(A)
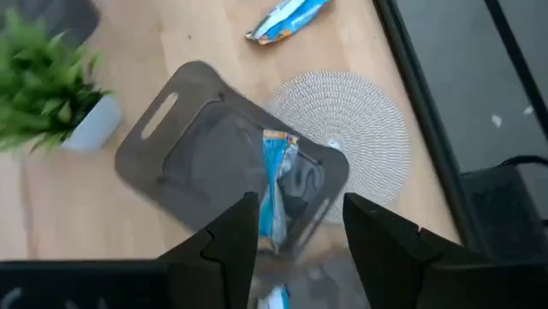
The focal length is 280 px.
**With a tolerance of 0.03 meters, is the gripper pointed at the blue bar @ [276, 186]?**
No

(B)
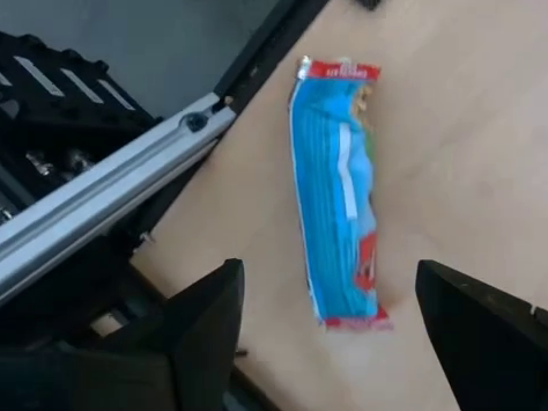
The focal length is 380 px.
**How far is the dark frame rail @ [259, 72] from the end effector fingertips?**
Approximately 0.124 meters

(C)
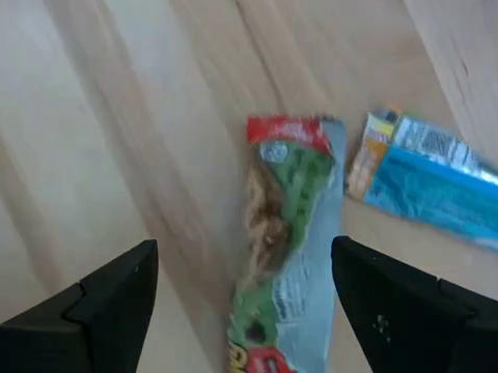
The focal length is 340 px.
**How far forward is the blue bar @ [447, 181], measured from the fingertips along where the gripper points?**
Approximately 0.026 meters

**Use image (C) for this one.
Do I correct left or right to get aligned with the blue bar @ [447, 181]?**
Right

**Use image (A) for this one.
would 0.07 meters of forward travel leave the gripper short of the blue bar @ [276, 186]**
Yes

